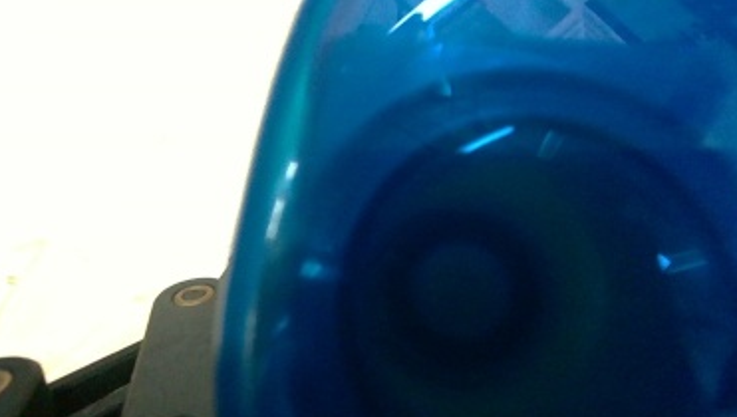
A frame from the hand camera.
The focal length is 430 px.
> i need the depth for pixel [54, 2]
In inches, please.
about 8.6 in
> Next, the distance between pixel [211, 132] and pixel [173, 26]. In inches, please.
about 2.3 in
> In the actual world, pixel [138, 18] is how far from pixel [54, 2] in inches?
about 1.8 in
